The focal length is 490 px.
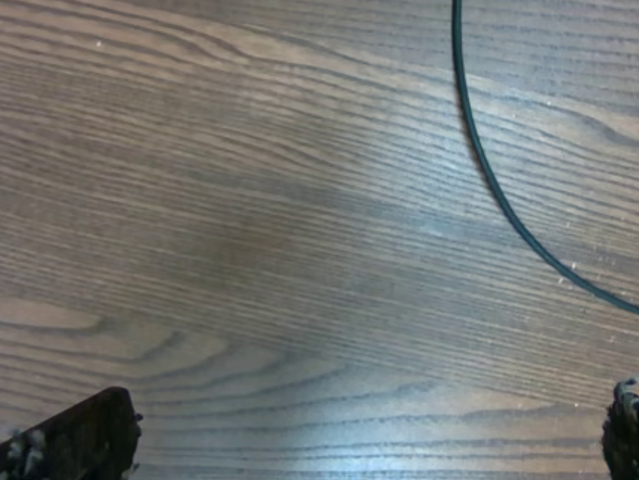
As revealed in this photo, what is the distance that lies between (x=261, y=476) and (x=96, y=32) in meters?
0.25

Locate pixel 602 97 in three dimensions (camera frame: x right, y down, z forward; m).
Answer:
(0.150, -0.076, 0.240)

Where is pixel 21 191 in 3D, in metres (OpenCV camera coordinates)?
(-0.154, -0.025, 0.270)

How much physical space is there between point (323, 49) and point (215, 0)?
6.0 cm

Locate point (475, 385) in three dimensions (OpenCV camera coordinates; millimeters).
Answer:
(88, 82, 263)

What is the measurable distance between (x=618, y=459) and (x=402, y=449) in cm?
20.3

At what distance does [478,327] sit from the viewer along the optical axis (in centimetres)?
25.9

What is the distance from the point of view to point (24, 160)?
0.27 m

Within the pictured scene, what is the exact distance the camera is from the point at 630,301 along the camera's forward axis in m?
0.25

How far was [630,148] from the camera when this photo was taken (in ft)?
0.79

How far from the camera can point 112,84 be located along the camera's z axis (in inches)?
10.25

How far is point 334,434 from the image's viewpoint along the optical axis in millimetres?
272

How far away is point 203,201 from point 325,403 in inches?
5.05

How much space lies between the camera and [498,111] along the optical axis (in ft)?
0.81

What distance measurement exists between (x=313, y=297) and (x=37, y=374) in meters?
0.16

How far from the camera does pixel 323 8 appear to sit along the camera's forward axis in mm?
248

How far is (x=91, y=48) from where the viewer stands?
0.26 m

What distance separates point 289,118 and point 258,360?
0.13 metres

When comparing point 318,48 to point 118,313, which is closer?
point 318,48

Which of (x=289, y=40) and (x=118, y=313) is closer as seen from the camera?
(x=289, y=40)
